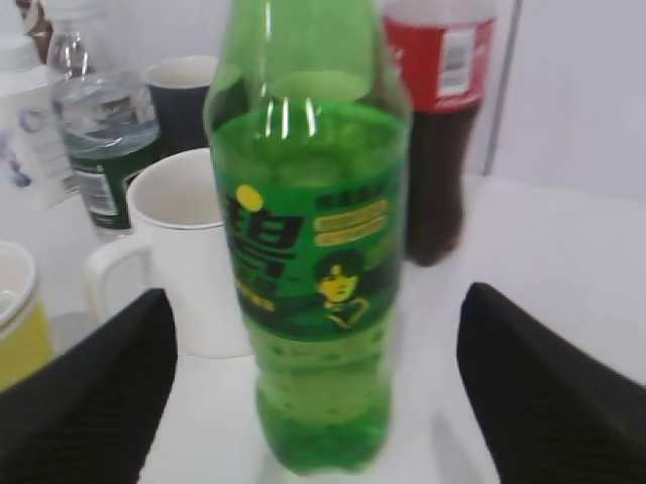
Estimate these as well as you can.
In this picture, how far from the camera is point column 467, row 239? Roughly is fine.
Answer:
~15 in
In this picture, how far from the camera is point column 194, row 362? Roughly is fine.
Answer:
~13 in
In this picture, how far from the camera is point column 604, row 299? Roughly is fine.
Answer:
~13 in
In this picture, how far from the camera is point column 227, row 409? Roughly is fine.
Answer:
~11 in
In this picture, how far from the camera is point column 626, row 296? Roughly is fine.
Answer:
~13 in
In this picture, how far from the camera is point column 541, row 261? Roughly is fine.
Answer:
~14 in
